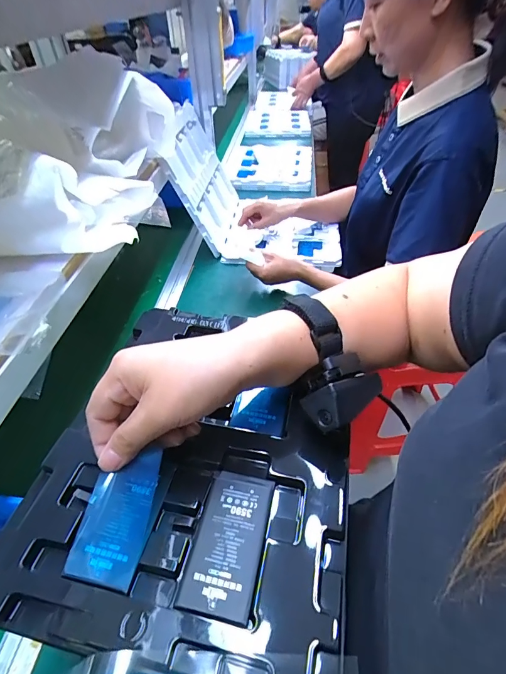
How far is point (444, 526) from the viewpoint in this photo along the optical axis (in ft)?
0.564

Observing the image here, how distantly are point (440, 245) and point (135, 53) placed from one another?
1068 mm

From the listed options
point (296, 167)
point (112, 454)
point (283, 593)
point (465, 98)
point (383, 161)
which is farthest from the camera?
point (296, 167)

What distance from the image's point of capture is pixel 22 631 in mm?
214

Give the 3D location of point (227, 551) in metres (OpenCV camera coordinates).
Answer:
(-0.016, 0.136, 0.235)

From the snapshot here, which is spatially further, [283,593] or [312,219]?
[312,219]

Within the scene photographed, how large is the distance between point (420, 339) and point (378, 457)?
1.084 m

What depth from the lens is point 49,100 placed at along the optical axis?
0.669 metres

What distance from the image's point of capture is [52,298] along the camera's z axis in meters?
0.414

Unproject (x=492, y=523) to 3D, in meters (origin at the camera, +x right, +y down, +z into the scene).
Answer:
(0.097, 0.075, 0.150)

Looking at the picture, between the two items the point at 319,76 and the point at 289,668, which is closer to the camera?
the point at 289,668

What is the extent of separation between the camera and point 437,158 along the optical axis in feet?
1.868

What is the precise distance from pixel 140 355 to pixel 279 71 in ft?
7.735

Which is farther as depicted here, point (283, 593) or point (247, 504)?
point (247, 504)

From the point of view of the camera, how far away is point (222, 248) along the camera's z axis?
0.892 meters

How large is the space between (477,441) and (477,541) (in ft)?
0.141

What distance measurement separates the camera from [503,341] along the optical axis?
19.0cm

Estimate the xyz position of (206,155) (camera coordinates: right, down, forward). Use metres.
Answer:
(-0.120, -0.472, 0.968)

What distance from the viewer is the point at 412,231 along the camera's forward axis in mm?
620

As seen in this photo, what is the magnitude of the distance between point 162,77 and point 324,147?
1.594 m

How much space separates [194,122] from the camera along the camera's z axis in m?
0.932

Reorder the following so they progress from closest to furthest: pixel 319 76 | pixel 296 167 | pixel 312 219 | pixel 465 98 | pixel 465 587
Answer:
pixel 465 587
pixel 465 98
pixel 312 219
pixel 296 167
pixel 319 76

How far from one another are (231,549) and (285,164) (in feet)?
4.334
